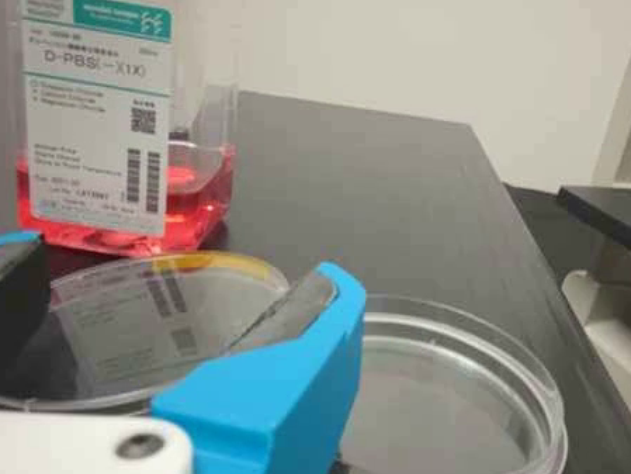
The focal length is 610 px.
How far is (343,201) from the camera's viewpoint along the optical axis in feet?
1.23

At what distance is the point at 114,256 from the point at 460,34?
927 mm

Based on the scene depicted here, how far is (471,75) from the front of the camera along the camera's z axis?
1.08 meters

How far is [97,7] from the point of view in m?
0.23

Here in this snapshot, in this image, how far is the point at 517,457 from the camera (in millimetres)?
178

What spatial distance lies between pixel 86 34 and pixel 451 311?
170 mm

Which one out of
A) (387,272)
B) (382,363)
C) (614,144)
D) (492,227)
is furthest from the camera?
(614,144)

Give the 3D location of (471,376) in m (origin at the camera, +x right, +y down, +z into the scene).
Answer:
(0.055, 0.049, 0.213)

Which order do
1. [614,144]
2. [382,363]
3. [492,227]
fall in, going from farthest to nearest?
[614,144] > [492,227] > [382,363]

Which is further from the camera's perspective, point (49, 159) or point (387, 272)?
point (387, 272)

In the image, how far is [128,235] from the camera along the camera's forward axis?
267mm

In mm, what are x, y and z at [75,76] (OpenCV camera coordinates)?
(-91, -62, 243)

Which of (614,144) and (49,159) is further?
(614,144)

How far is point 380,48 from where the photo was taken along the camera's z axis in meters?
1.08

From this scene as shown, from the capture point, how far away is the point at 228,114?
0.952 feet

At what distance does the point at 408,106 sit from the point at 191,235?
90.7 cm

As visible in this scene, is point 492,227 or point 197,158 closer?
point 197,158

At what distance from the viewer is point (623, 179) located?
16.64 inches

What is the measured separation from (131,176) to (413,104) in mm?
921

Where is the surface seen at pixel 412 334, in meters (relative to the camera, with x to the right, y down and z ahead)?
(0.036, 0.036, 0.228)

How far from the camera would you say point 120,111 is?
0.25m

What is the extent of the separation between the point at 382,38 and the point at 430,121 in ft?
1.59

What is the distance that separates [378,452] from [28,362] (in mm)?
107
